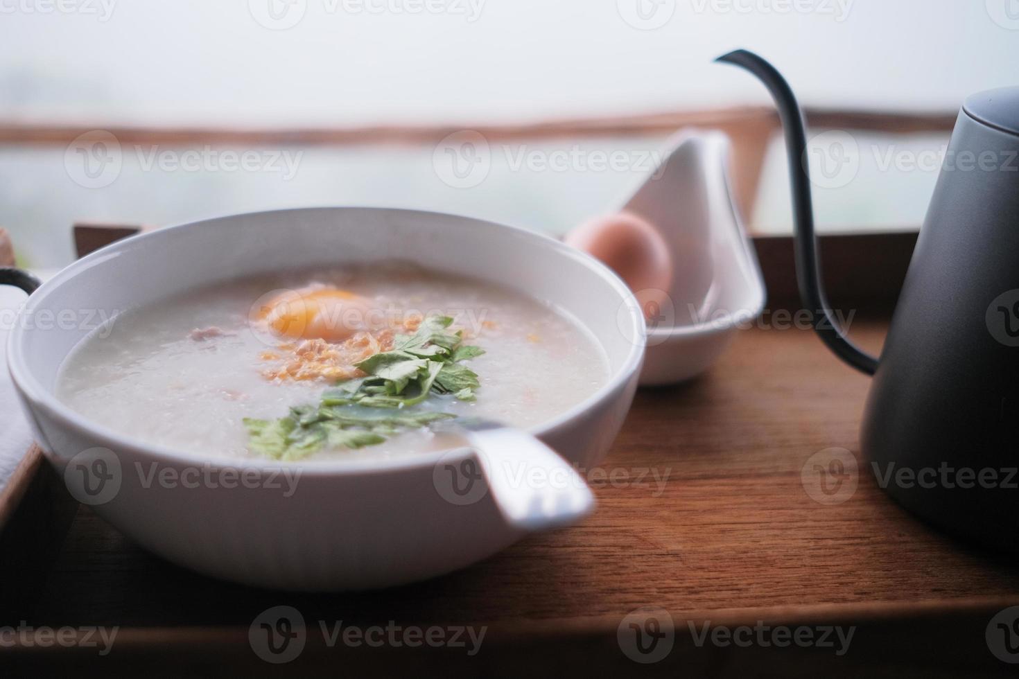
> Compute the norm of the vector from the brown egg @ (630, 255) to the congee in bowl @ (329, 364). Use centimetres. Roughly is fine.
About 16 centimetres.
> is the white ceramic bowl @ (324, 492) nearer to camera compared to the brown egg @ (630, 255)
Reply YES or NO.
YES
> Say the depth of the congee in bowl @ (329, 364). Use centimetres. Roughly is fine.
I'd say 39 centimetres.
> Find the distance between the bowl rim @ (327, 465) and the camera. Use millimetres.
Maybe 300 millimetres.
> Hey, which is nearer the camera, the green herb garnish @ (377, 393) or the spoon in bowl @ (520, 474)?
It's the spoon in bowl.
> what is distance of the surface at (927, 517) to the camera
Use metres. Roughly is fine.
Roughly 0.39 metres from the viewpoint.
